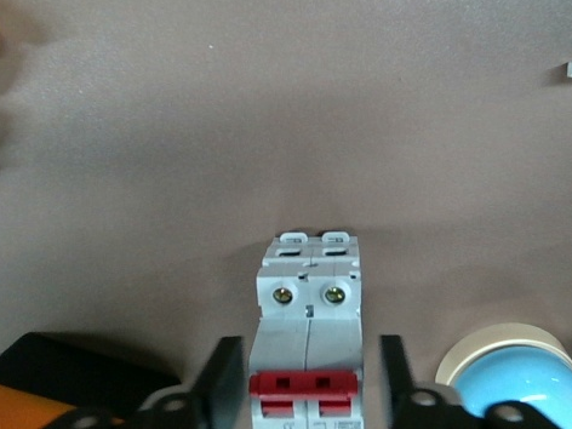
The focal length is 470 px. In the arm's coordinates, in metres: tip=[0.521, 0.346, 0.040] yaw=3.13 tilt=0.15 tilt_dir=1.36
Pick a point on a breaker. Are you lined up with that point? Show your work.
Breaker: pixel (308, 370)
Where the gripper would land: (310, 359)
Error right in the picture ~ 0.001 m
Error up in the picture ~ 0.009 m, ignoring height (the point only appears below the landing spot because of the viewpoint)
Picture right, in the arm's axes = (cos(yaw), sin(yaw)) = (cos(3.13), sin(3.13)) = (-1.000, 0.012)
Picture up, in the arm's axes = (-sin(yaw), cos(yaw)) = (-0.012, -1.000)
Move = error right * picture right + error up * picture up = 0.001 * (-1.000, 0.012) + 0.009 * (-0.012, -1.000) = (-0.001, -0.009) m
Target = tip + move = (0.521, 0.346) + (-0.001, -0.009) = (0.520, 0.337) m
Distance to move = sqrt((-0.001)**2 + (-0.009)**2) = 0.009 m
Lined up (within 0.02 m)? 0.009 < 0.02, so yes
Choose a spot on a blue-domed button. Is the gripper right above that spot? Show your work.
Blue-domed button: pixel (520, 387)
Where the gripper would land: (310, 359)
Error right in the picture ~ 0.080 m
Error up in the picture ~ -0.023 m
Picture right, in the arm's axes = (cos(yaw), sin(yaw)) = (cos(3.13), sin(3.13)) = (-1.000, 0.012)
Picture up, in the arm's axes = (-sin(yaw), cos(yaw)) = (-0.012, -1.000)
Move = error right * picture right + error up * picture up = 0.080 * (-1.000, 0.012) + (-0.023) * (-0.012, -1.000) = (-0.080, 0.024) m
Target = tip + move = (0.521, 0.346) + (-0.080, 0.024) = (0.441, 0.370) m
Distance to move = sqrt((-0.080)**2 + 0.024**2) = 0.084 m
Lined up (within 0.02 m)? 0.084 >= 0.02, so no
